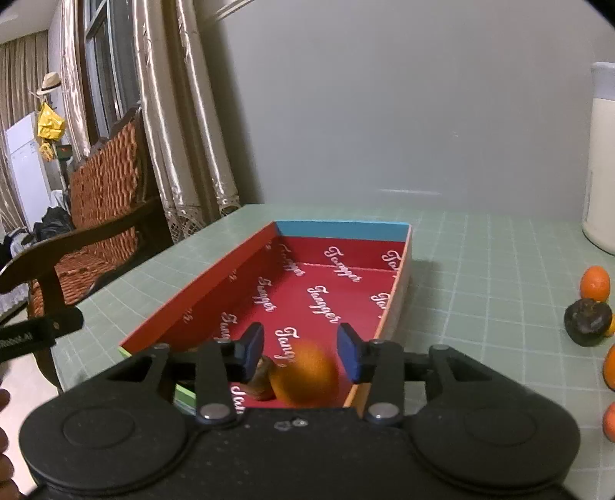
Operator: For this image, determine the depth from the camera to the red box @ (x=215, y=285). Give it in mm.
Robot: 273 mm
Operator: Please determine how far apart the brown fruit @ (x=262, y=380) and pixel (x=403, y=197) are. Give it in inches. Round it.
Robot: 18 in
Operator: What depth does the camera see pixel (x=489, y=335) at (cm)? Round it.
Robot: 20 cm
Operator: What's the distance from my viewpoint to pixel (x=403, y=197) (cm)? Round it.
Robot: 53 cm
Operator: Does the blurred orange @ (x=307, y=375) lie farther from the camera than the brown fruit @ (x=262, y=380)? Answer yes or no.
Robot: No
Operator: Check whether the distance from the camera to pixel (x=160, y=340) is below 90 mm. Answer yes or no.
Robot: No
